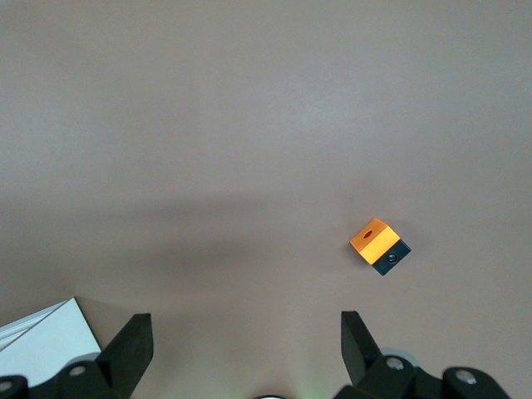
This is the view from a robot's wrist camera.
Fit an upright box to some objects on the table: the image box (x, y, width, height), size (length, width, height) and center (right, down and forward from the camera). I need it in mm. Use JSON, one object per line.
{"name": "orange and black block", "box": [350, 218, 61, 57], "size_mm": [73, 70, 76], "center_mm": [210, 83, 606]}

